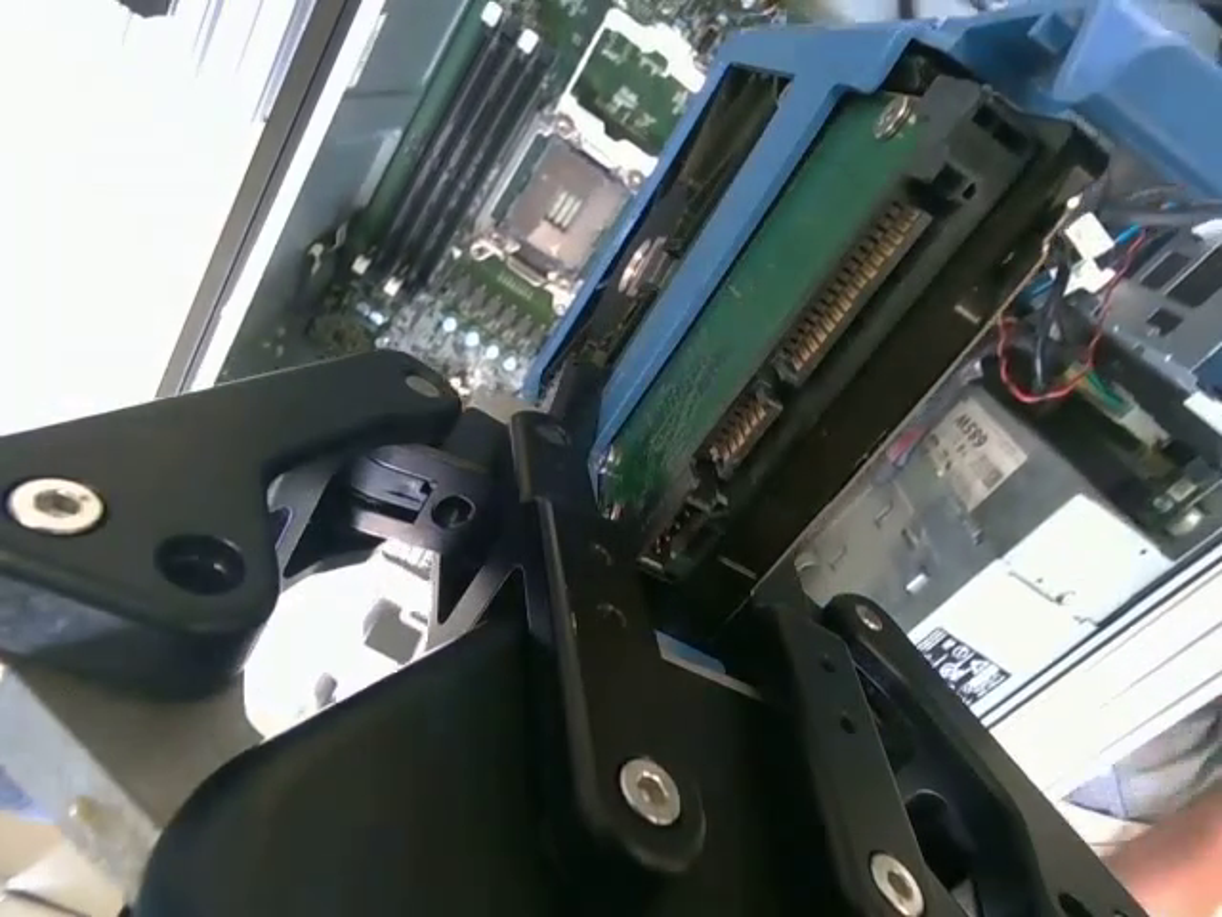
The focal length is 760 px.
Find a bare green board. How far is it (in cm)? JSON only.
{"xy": [837, 190], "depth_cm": 9.8}
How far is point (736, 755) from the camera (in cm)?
8.5
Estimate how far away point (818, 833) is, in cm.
7.3
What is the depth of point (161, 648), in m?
0.062
